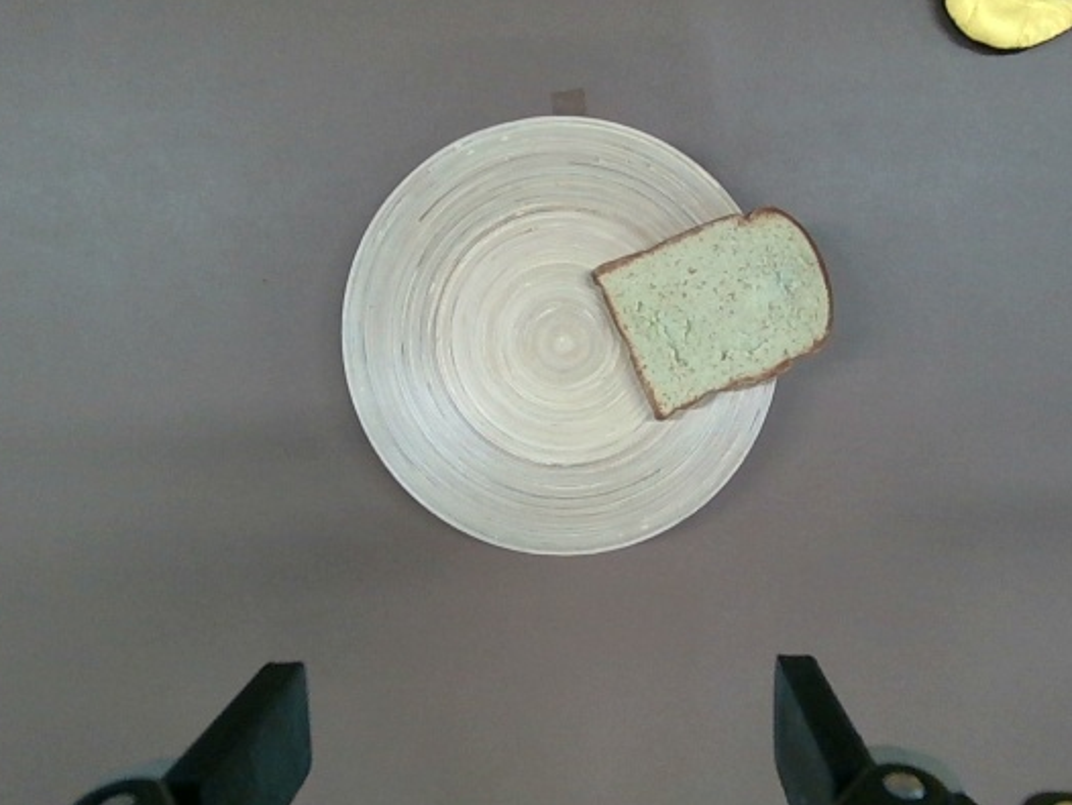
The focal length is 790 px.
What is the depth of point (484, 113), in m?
0.558
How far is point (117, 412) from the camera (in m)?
0.582
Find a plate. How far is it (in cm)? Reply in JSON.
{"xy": [481, 369], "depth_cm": 56.8}
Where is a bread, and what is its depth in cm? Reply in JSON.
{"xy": [716, 308], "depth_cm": 52.5}
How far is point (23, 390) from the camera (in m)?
0.580
